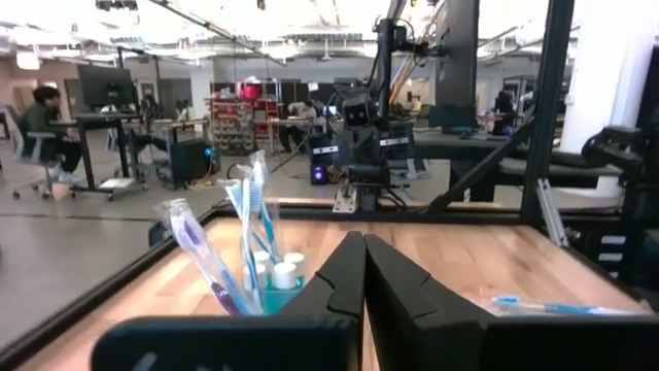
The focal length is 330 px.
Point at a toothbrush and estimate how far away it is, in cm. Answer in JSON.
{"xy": [505, 302], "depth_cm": 46.6}
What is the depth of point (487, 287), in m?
0.509
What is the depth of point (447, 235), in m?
0.702
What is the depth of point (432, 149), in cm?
110.6
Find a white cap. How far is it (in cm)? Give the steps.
Pixel: (284, 276)
Opposite edges: (284, 262), (284, 289)
Apparent size = 289 − 262 = 27 px
Physical size ≈ 2.8 cm
Depth = focal length × physical size / apparent size = 330 × 2.8 / 27 = 34.2 cm
